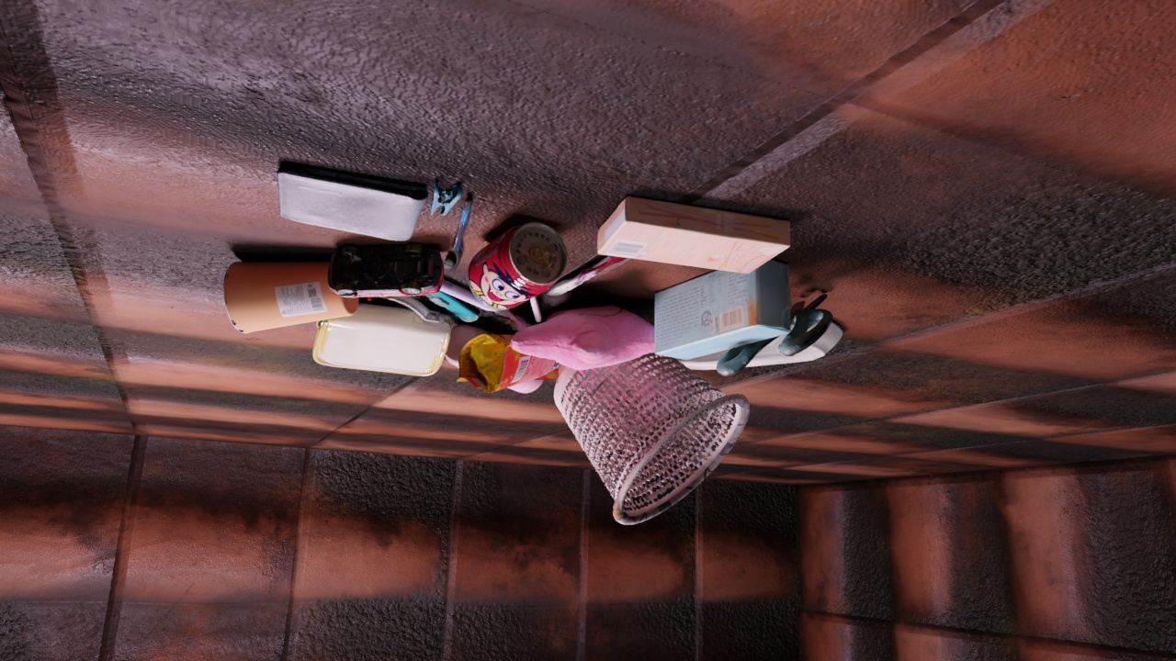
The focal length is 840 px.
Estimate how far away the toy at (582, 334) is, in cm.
101.5
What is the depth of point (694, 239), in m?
0.756
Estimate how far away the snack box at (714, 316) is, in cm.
91.6
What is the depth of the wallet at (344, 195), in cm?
73.0
